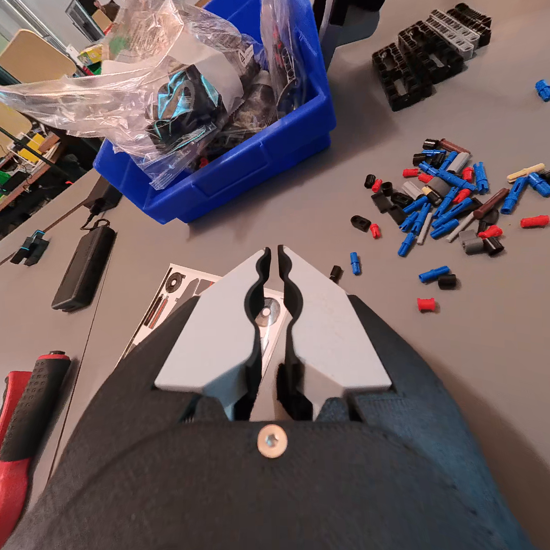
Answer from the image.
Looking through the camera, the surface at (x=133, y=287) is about 28.8cm away.
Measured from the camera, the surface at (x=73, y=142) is 162.7cm away.
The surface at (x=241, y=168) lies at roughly 22.4cm from the camera.
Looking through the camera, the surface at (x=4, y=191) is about 180.9cm away.
